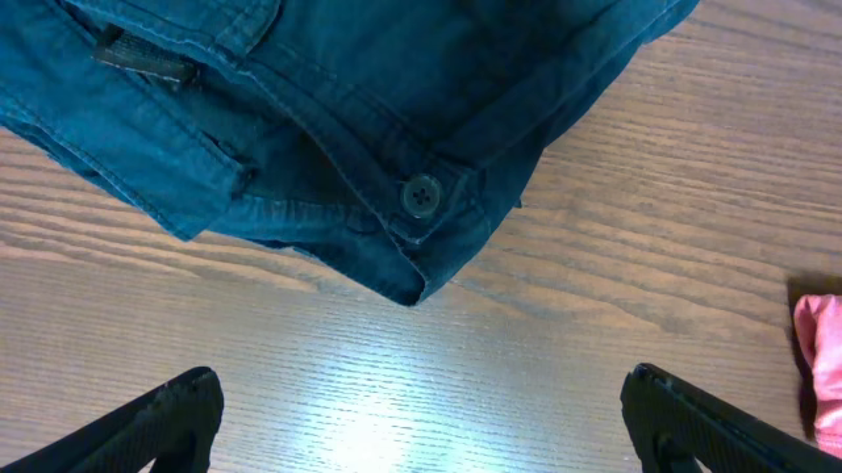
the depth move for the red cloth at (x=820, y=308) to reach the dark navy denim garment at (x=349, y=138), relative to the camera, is closer
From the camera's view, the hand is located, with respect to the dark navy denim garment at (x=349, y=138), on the right.
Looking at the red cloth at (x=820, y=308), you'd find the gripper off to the left in this shot.
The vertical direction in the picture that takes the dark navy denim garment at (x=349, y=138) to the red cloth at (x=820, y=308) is down.
